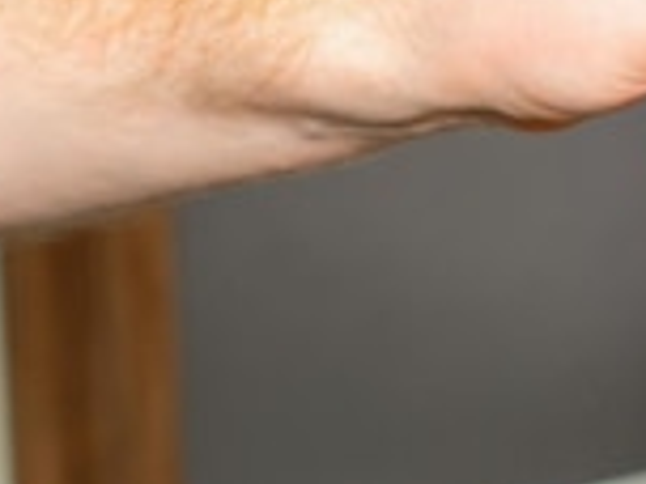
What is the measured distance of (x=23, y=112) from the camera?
155 cm

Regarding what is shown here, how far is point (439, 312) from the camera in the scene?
2.49 m

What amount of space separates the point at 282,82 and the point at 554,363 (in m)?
1.12

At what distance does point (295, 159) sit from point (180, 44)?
0.07m

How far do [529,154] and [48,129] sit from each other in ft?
3.28

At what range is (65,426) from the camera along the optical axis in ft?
7.71

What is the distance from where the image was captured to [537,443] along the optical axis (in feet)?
8.47

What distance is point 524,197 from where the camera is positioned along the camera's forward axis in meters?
2.51

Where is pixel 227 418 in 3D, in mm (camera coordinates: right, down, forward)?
(-69, 128, 2407)

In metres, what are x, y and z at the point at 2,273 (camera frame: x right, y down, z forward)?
(-0.22, 0.02, 2.33)

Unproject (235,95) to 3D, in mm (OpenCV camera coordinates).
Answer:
(-39, -67, 1510)

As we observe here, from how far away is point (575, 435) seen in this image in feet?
8.54

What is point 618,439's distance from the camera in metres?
2.63

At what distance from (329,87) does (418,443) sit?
1.07m

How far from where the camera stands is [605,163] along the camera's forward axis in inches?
100

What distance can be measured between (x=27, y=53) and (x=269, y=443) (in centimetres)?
92

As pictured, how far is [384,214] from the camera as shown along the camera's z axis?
2.44 m
